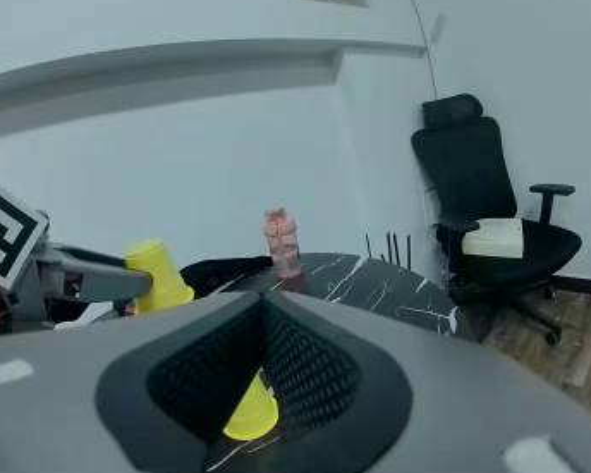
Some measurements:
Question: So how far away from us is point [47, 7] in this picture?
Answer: 373 millimetres

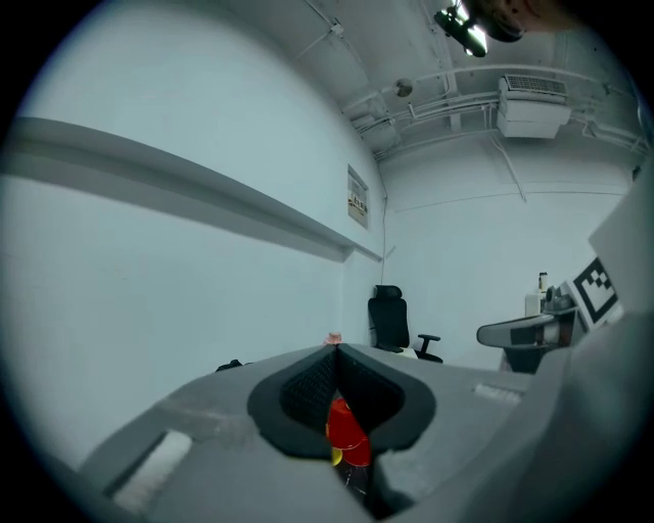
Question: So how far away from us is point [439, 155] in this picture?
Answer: 1560 millimetres

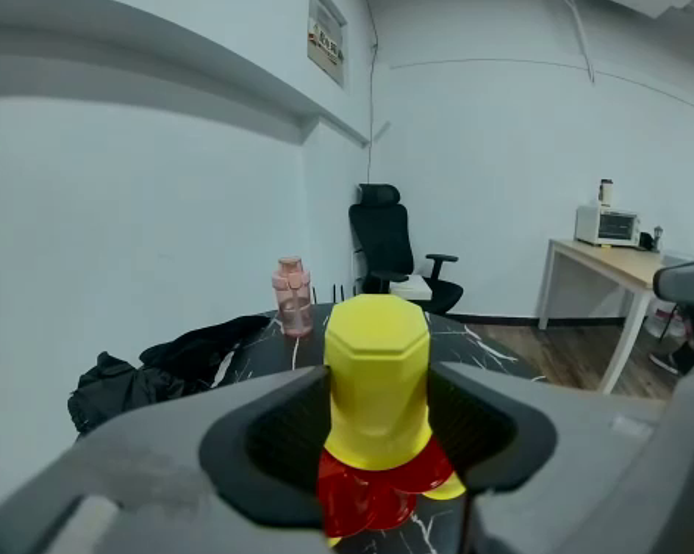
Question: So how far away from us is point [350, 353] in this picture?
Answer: 90 millimetres

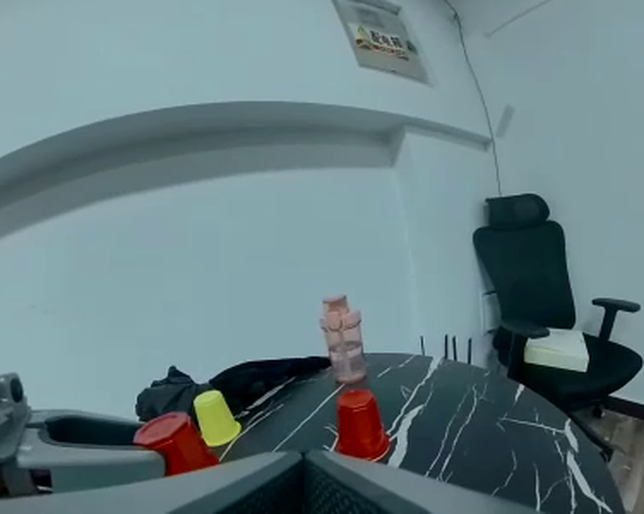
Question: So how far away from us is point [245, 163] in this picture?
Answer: 850 millimetres

